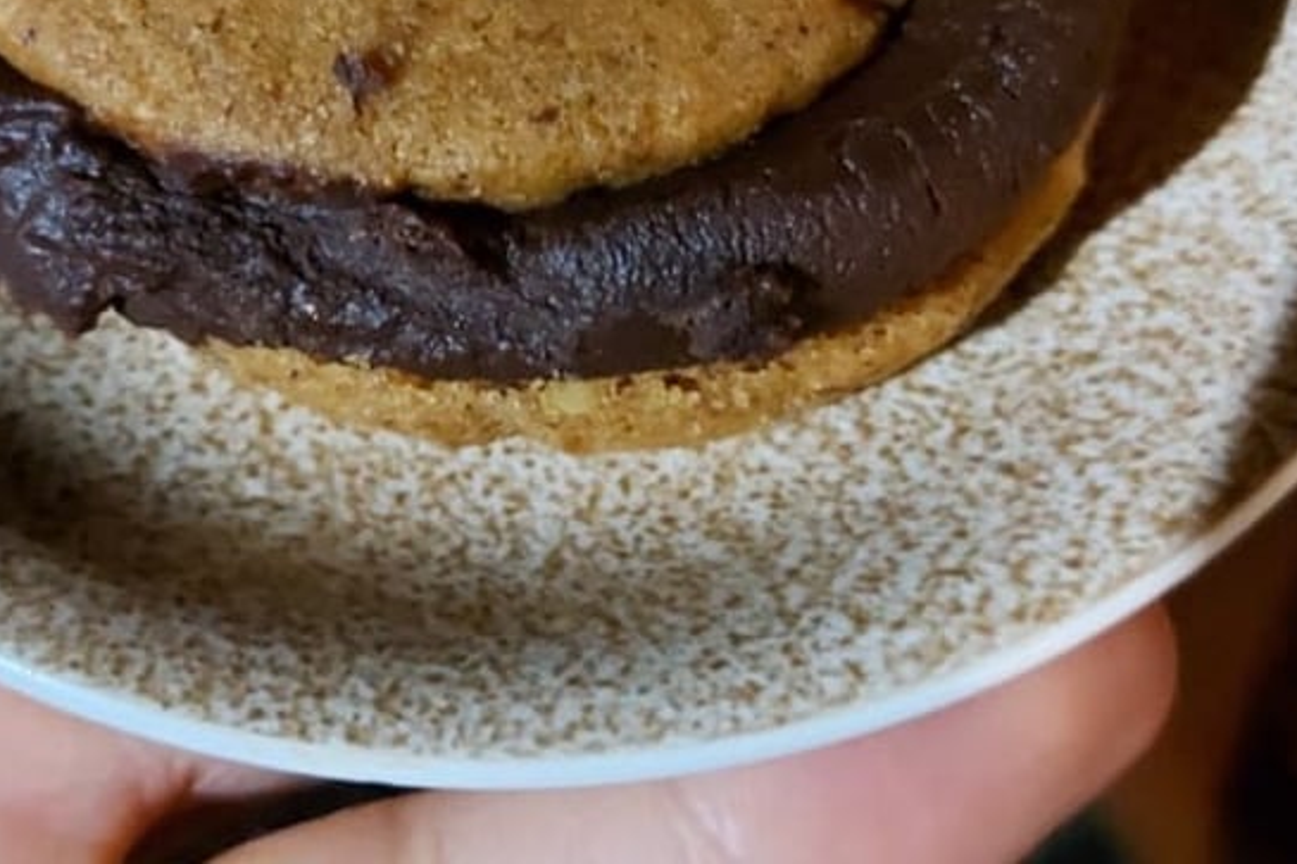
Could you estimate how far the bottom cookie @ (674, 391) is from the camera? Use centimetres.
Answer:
24.0 centimetres
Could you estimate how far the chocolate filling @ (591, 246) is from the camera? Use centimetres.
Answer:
22.6 centimetres
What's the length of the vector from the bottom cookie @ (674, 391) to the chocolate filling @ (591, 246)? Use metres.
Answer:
0.019 metres
